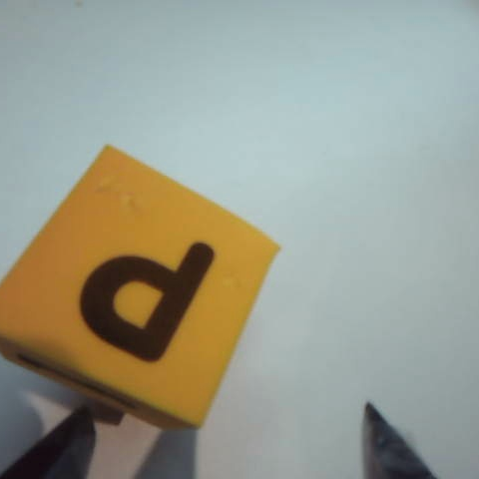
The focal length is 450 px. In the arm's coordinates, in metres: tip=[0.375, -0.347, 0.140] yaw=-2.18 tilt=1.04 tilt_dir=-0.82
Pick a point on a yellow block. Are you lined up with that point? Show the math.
Yellow block: at (126, 303)
Going straight down, the gripper lands at: (154, 450)
Gap right in the picture ≈ -0.025 m
Gap up in the picture ≈ 0.023 m
Picture right, in the arm's axes = (cos(yaw), sin(yaw)) = (cos(-2.18), sin(-2.18)) = (-0.572, -0.820)
Picture up, in the arm's axes = (-sin(yaw), cos(yaw)) = (0.820, -0.572)
Move = gap right · picture right + gap up · picture up = -0.025 · (-0.572, -0.820) + 0.023 · (0.820, -0.572) = (0.033, 0.007) m
Goal = tip + move = (0.375, -0.347) + (0.033, 0.007) = (0.408, -0.340) m
Distance to move = √(0.033² + 0.007²) = 0.034 m
Lined up (within 0.02 m)? 0.034 ≥ 0.02, so no
